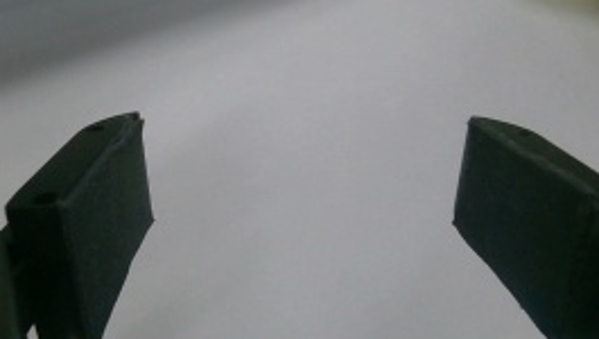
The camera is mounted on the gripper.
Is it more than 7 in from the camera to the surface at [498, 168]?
no

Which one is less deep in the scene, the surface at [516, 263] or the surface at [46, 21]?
surface at [516, 263]

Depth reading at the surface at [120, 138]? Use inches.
3.7

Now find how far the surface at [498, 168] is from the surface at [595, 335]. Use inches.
1.3

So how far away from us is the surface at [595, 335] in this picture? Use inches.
3.3

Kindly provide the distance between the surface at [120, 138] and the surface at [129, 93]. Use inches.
4.7

